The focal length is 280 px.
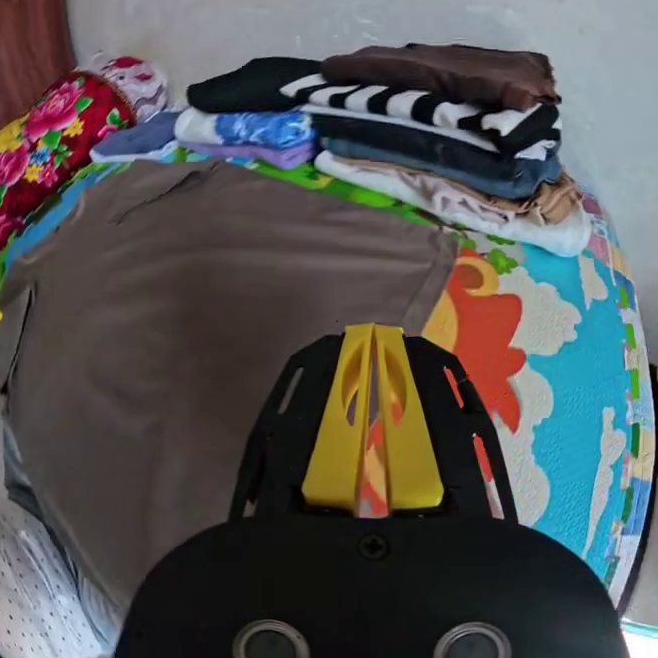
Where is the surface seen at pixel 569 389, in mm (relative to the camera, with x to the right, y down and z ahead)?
(308, 80, 271)

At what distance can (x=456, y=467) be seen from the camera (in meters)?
0.06

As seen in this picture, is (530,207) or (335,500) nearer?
(335,500)

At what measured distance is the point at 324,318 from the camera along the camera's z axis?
1.149ft

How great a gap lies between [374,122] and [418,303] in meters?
0.32

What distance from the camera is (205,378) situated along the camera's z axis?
1.052ft

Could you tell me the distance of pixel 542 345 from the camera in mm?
310

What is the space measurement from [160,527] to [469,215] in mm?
625

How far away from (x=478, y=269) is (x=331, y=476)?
42.3 cm

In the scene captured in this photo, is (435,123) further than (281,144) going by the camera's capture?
No

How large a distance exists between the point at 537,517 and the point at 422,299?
0.30 m

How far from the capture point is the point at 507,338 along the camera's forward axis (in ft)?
1.05

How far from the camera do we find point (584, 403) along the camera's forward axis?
257 mm

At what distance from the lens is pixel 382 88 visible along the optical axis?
0.37 meters

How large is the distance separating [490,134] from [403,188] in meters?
0.20

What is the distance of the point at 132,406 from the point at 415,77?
631 mm

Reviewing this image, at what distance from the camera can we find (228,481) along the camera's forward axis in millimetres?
259

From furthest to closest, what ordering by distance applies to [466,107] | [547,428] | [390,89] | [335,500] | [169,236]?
[169,236], [390,89], [466,107], [547,428], [335,500]

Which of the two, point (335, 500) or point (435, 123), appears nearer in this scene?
point (335, 500)

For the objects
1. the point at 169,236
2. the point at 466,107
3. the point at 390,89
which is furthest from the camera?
the point at 169,236

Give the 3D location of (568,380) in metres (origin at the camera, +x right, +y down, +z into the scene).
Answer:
(0.312, 0.069, 0.277)

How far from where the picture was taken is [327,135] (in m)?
0.50

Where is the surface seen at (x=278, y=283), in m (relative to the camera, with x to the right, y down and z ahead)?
(-0.071, -0.062, 0.385)
